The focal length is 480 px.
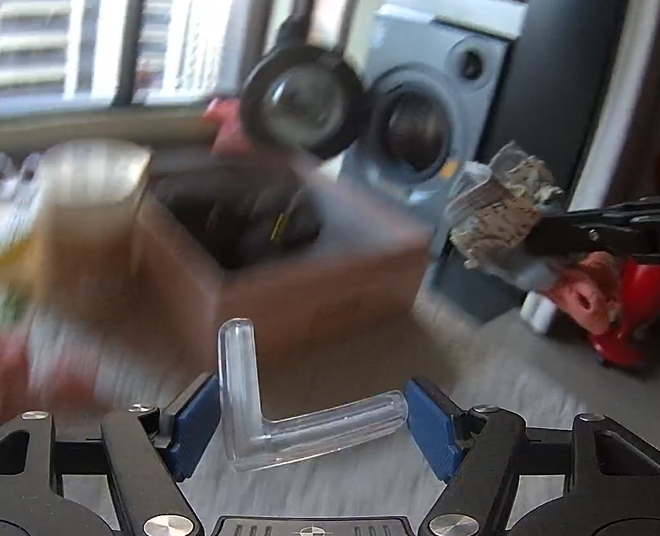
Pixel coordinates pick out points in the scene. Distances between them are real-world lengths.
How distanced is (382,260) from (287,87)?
1584mm

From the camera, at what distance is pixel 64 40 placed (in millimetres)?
1807

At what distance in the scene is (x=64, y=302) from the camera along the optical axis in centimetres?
28.5

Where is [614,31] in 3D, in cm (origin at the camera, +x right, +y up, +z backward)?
(81.6, 67.1, -108.8)

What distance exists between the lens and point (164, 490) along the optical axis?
69 millimetres

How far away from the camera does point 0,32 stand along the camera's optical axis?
158.1 cm

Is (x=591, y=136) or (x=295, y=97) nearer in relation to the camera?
(x=591, y=136)

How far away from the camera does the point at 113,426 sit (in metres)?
0.088

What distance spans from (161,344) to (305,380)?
9.9cm

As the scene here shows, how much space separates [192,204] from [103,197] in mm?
80

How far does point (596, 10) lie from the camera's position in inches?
43.79

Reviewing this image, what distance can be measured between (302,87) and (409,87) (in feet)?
1.336

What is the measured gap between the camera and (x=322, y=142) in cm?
190.2

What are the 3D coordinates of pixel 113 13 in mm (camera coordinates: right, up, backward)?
(-1001, 1198, -1887)

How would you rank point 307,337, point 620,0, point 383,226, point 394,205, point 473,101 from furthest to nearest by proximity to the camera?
point 394,205
point 473,101
point 620,0
point 383,226
point 307,337

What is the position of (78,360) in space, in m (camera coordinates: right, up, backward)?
(-0.159, -0.058, -0.274)

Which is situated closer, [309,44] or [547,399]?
[547,399]

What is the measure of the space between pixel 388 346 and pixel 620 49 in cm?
125.9

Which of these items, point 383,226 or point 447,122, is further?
point 447,122

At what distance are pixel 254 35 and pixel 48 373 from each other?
2.461 metres

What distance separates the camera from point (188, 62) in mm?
2299

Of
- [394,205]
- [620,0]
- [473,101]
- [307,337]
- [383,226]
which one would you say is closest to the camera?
[307,337]

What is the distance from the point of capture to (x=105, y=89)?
2.064m
